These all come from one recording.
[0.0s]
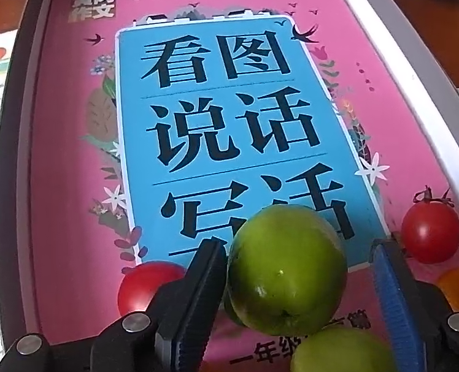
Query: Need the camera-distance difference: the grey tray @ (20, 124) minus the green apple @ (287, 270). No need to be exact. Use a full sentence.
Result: Seen from the camera, the grey tray @ (20, 124) lies further off than the green apple @ (287, 270) by about 49 mm.
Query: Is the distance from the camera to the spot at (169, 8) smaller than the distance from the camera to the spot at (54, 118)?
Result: no
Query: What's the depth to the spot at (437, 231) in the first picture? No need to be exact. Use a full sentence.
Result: The spot at (437, 231) in the first picture is at a depth of 147 mm.
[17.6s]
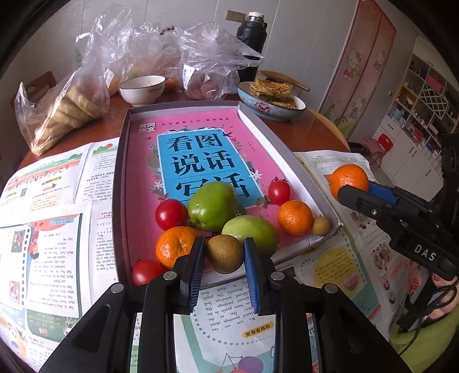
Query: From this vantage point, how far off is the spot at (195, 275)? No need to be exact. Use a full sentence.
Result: The spot at (195, 275) sits 82 mm from the camera.
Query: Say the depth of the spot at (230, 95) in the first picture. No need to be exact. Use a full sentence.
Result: Measured from the camera, the spot at (230, 95) in the first picture is 197 mm away.
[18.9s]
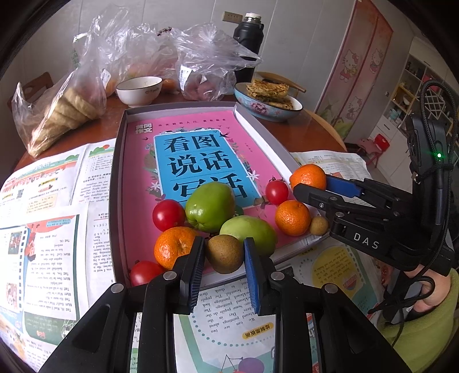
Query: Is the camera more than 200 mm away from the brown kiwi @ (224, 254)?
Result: no
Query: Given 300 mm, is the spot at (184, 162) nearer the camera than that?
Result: yes
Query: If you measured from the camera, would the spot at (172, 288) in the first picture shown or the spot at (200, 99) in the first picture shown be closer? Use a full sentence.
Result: Between the spot at (172, 288) in the first picture shown and the spot at (200, 99) in the first picture shown, the lens is nearest to the spot at (172, 288) in the first picture shown.
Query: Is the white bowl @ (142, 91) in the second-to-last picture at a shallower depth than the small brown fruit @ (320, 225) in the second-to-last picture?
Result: no
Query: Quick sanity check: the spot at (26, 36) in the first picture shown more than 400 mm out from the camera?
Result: no
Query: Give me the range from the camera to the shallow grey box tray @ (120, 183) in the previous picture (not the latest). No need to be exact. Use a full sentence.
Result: The z-distance from the camera to the shallow grey box tray @ (120, 183) in the previous picture (not the latest) is 177 mm.
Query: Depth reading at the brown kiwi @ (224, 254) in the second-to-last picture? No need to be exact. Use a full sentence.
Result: In camera coordinates, the brown kiwi @ (224, 254) in the second-to-last picture has a depth of 108 mm.
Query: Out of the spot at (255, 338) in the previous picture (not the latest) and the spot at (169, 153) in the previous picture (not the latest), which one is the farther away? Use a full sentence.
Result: Between the spot at (169, 153) in the previous picture (not the latest) and the spot at (255, 338) in the previous picture (not the latest), the one that lies farther from the camera is the spot at (169, 153) in the previous picture (not the latest).
